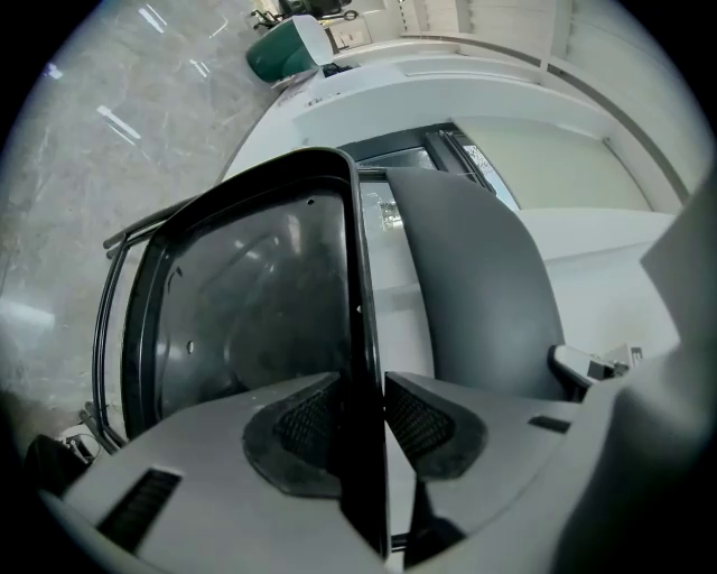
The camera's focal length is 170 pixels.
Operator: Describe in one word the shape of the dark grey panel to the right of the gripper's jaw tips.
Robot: Curved
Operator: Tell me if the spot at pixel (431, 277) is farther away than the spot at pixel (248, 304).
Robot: yes
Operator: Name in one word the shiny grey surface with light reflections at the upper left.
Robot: Floor
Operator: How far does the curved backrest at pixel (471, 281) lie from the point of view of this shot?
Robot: about 15.4 cm
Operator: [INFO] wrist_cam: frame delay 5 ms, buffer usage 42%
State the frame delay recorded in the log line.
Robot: The frame delay recorded is 5 ms.
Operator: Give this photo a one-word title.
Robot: Gripping
